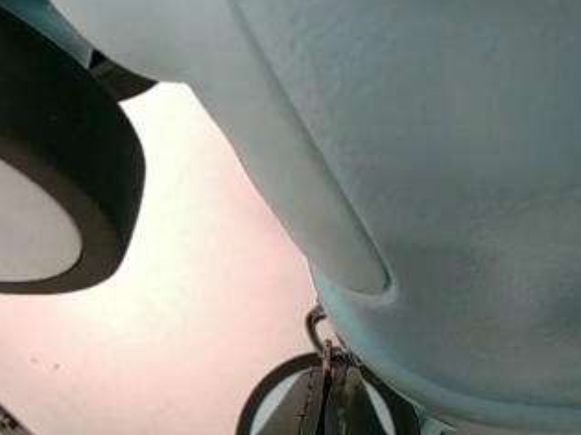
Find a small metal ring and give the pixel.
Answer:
[320, 329]

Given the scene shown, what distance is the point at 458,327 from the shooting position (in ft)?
0.318

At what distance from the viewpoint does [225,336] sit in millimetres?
286

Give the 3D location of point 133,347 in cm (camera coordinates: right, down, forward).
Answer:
(-6.4, 5.4, 30.1)

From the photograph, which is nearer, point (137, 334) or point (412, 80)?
point (412, 80)

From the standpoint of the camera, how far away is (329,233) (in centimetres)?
9.0

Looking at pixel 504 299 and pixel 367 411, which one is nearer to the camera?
pixel 504 299

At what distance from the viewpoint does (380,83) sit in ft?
0.235

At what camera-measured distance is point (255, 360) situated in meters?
0.276

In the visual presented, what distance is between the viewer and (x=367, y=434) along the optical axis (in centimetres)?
10.3

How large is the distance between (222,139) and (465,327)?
0.255 m

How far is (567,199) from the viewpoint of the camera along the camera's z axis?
76mm

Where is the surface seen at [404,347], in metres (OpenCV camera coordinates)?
(0.017, 0.019, 0.105)

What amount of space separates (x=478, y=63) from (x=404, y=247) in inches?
1.08

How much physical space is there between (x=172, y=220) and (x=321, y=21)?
26.5 cm

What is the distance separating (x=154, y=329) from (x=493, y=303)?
0.751 ft

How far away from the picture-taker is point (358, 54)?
7.0cm
